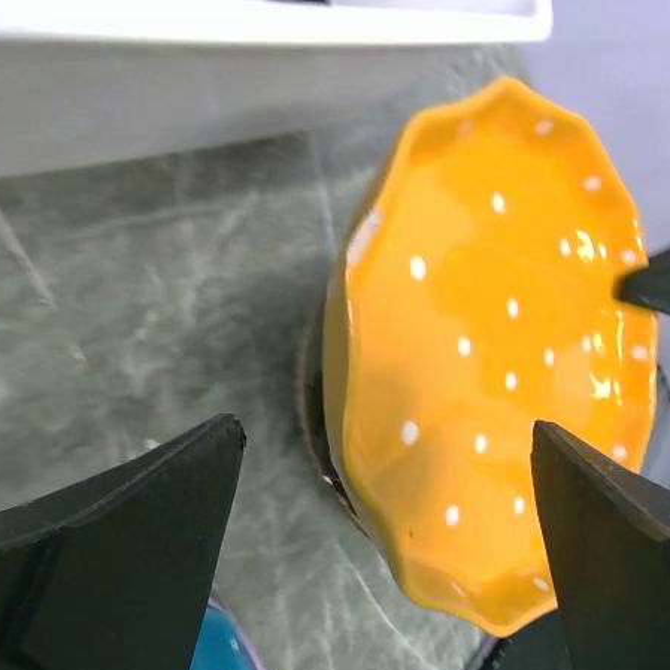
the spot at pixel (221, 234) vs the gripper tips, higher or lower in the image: Higher.
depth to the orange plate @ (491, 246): 22.3cm.
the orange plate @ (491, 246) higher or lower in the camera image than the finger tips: Higher.
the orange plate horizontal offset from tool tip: 3.6cm to the right.
